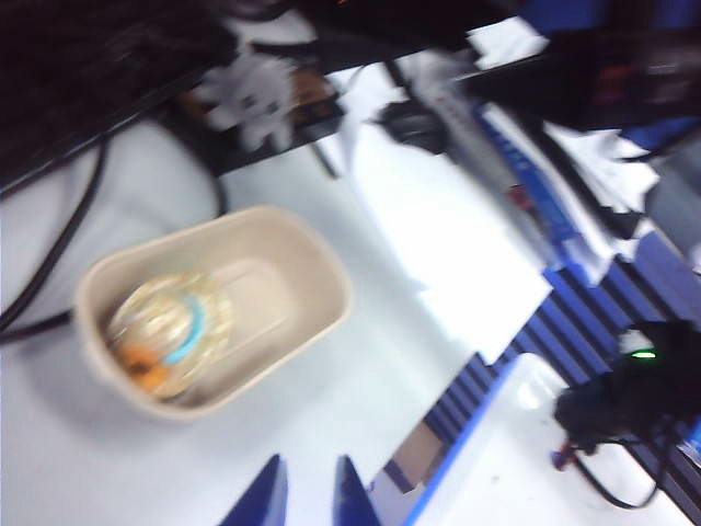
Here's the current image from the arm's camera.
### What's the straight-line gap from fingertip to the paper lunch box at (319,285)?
Looks like 29.8 centimetres.

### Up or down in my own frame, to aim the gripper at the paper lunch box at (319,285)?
Go down.

